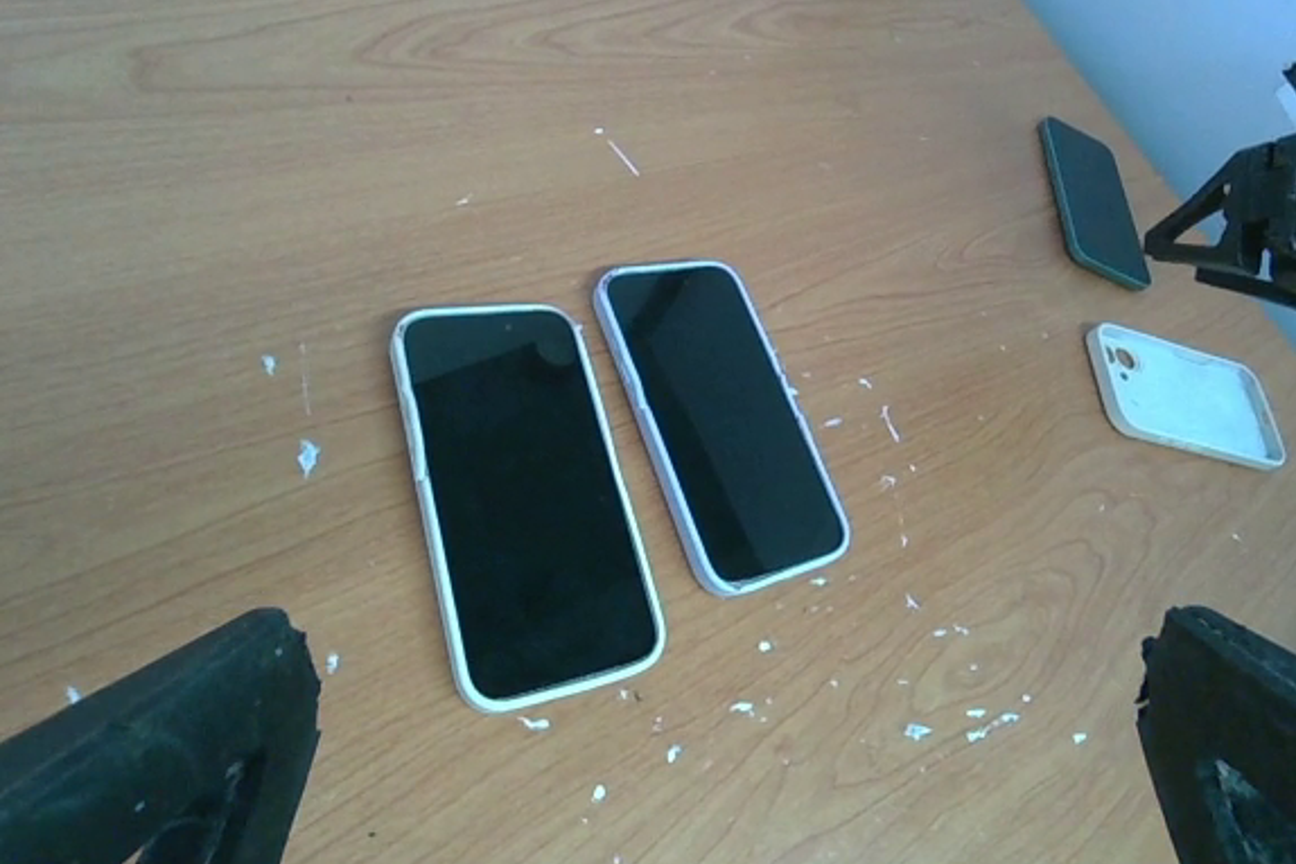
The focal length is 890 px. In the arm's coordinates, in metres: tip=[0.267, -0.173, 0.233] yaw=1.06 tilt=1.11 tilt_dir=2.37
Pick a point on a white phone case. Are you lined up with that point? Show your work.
White phone case: at (714, 585)
Going straight down, the gripper lands at: (386, 851)
Offset right in the picture ≈ 0.104 m
Offset up in the picture ≈ 0.095 m
Picture right, in the arm's axes = (cos(yaw), sin(yaw)) = (cos(1.06), sin(1.06)) = (0.489, 0.872)
Picture up, in the arm's axes = (-sin(yaw), cos(yaw)) = (-0.872, 0.489)
Move = offset right × picture right + offset up × picture up = 0.104 × (0.489, 0.872) + 0.095 × (-0.872, 0.489) = (-0.032, 0.137) m
New position = tip + move = (0.267, -0.173) + (-0.032, 0.137) = (0.235, -0.036) m
Distance to move = √((-0.032)² + 0.137²) = 0.141 m
Lined up (within 0.02 m)? 0.141 ≥ 0.02, so no
